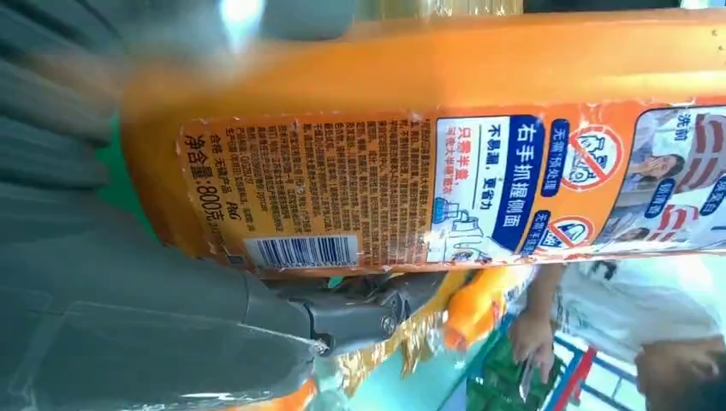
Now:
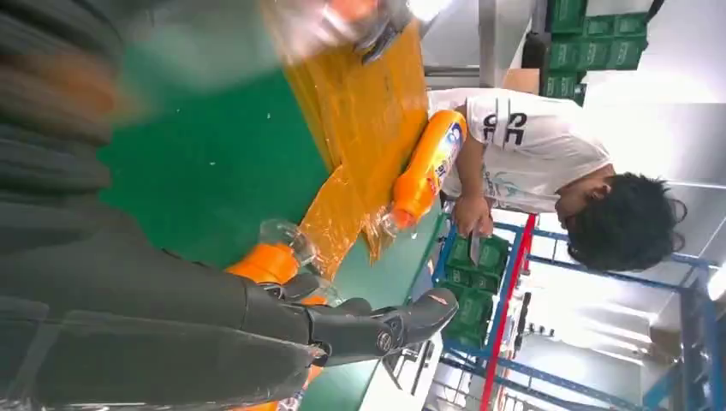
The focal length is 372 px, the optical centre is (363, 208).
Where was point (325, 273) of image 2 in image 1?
[347, 387]
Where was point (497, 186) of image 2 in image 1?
[568, 313]
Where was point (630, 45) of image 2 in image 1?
out of view
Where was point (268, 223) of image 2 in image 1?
hidden
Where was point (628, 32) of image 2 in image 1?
out of view
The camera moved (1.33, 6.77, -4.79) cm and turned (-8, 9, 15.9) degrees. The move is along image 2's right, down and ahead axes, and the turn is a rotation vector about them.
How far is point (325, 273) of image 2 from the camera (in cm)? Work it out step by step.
Match in image 1: (347, 387)
Lens distortion: small
With the camera's turn undone = (347, 387) rotated by (8, -9, -15.9) degrees = (332, 334)
Shift in y = 334 - 273 = 61 px
Pixels from centre = 334 - 208 = 126 px
Depth = (focal length × move down - pixels from centre × move ahead) / shift = (372 × 6.77 - 126 × (-4.79)) / 61 = (2518.44 - (-603.54)) / 61 = 3121.98 / 61 = 51.2 cm
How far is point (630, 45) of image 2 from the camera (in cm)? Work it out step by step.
Match in image 1: out of view, so can't triangulate
Depth ≈ 268.0 cm
